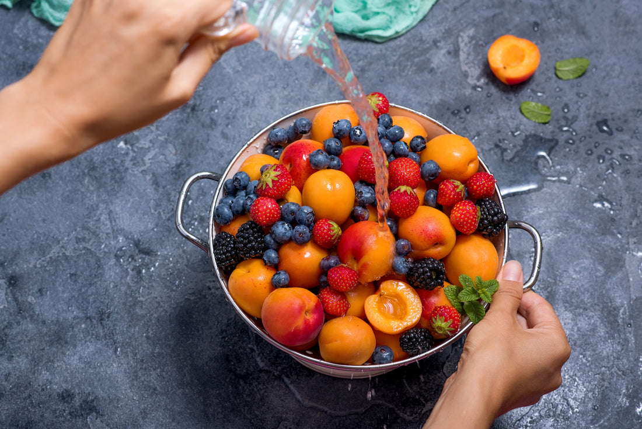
Compared with the colander handle near <182, 206>, is the apricot half on table near <513, 59> closer to the camera?
no
From this vantage point, how far off is the orange apricot near <346, 341>? (Unit: cm)
about 51.6 cm
which one is more distant the spot at pixel <485, 186> or the spot at pixel <477, 81>
the spot at pixel <477, 81>
